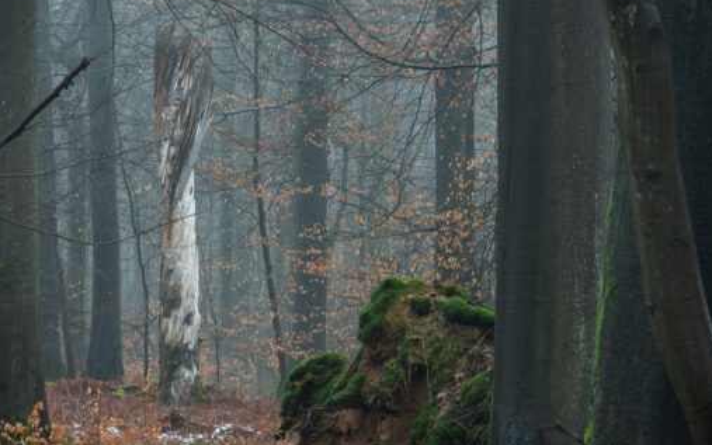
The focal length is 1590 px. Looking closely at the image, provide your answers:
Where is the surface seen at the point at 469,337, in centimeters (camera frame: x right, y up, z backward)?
(88, -89, -1232)

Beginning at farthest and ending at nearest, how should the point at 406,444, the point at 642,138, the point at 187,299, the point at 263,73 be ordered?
the point at 263,73, the point at 187,299, the point at 406,444, the point at 642,138

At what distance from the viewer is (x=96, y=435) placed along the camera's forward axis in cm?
1424

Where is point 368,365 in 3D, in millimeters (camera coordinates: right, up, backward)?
(99, -1121, -12444)

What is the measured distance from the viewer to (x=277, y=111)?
156ft

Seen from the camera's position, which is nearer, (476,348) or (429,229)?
(476,348)

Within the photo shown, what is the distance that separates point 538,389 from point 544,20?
2232 millimetres

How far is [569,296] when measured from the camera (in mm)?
9226

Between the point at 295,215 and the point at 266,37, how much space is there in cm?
1183

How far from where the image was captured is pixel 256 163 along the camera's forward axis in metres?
34.1

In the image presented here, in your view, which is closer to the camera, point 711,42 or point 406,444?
point 711,42

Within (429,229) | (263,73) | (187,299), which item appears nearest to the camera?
(429,229)

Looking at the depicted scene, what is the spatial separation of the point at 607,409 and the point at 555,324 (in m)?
3.36

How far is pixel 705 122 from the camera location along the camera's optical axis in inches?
219

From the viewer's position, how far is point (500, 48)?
394 inches

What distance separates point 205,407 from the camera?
2662cm

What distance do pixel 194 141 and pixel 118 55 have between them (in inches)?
667

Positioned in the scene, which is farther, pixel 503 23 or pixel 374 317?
pixel 374 317

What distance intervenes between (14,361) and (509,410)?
7.57 metres

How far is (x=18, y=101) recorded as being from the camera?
1594cm

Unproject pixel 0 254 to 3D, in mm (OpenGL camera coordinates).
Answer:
(-3430, -312, -15316)

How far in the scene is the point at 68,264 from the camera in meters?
45.9

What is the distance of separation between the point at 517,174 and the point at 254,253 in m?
60.8
